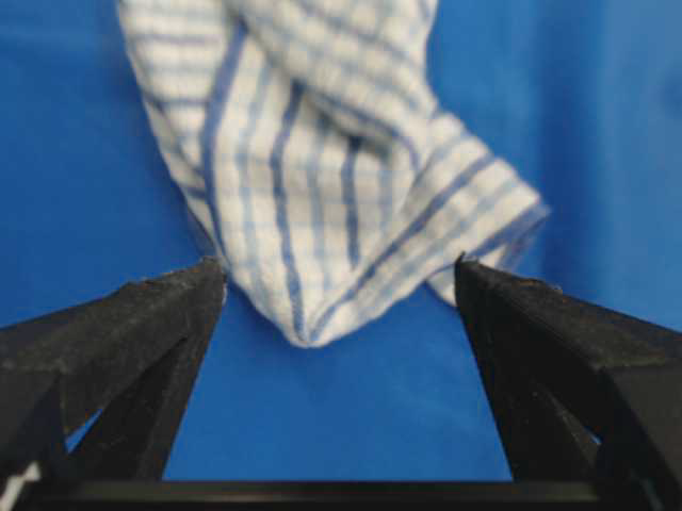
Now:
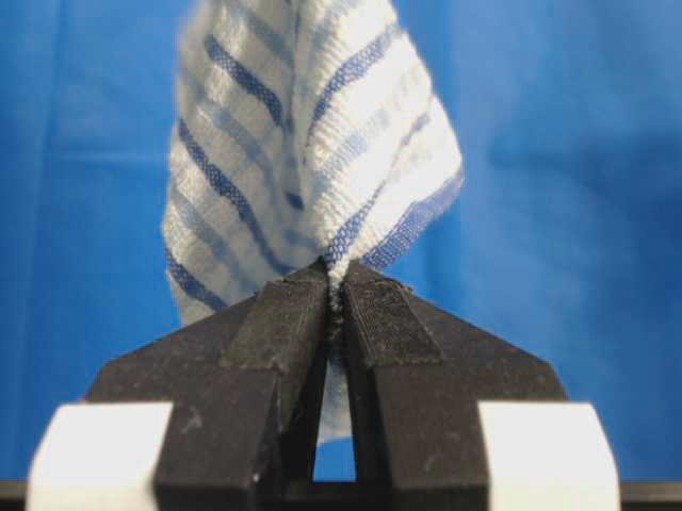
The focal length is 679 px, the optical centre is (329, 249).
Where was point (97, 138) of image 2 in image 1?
out of view
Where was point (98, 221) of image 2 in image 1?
out of view
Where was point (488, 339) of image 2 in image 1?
on the gripper
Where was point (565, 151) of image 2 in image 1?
out of view
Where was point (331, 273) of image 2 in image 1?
moved
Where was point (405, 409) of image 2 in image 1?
on the gripper
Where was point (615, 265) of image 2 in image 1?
out of view
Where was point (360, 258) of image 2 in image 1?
moved
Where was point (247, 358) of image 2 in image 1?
on the gripper
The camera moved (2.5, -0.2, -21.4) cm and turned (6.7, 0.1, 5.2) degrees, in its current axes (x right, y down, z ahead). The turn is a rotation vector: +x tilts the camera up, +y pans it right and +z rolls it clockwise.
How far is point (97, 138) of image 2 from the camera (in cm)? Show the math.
In image 1: out of view, so can't triangulate
Depth by eye ~ 51.8 cm
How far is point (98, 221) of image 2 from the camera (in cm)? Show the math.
In image 1: out of view, so can't triangulate
Depth by eye ~ 49.6 cm
